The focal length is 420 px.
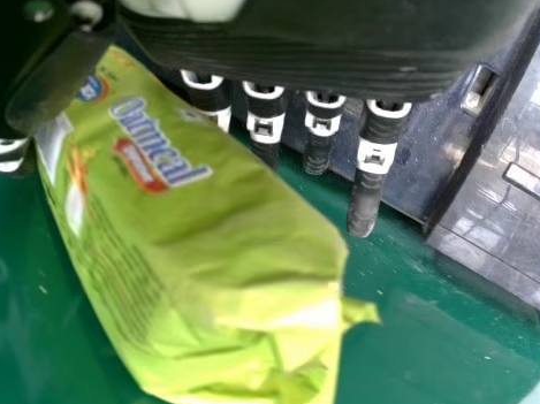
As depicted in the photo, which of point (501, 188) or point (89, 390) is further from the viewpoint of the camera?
point (501, 188)

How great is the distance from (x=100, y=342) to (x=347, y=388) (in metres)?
0.07

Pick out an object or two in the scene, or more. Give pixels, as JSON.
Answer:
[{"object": "biscuit packet", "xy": [194, 248]}]

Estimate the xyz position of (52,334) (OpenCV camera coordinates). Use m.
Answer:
(-0.052, 0.032, 0.090)

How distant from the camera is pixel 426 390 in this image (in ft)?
0.40

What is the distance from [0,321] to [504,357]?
0.18 m

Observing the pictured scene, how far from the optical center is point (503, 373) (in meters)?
0.14

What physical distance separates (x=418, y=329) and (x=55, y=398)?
12.7 centimetres

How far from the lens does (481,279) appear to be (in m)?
0.21

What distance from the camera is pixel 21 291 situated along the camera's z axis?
3.77 inches

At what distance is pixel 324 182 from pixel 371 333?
119mm

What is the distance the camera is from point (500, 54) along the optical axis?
186 mm

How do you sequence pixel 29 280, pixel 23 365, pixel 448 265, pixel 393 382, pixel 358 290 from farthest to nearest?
pixel 448 265 → pixel 358 290 → pixel 393 382 → pixel 29 280 → pixel 23 365

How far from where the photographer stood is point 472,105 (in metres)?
0.20

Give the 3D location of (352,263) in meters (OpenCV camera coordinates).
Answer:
(0.036, 0.027, 0.181)

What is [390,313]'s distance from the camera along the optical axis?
15.6 centimetres

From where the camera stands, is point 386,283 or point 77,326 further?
point 386,283

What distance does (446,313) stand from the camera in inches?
6.70
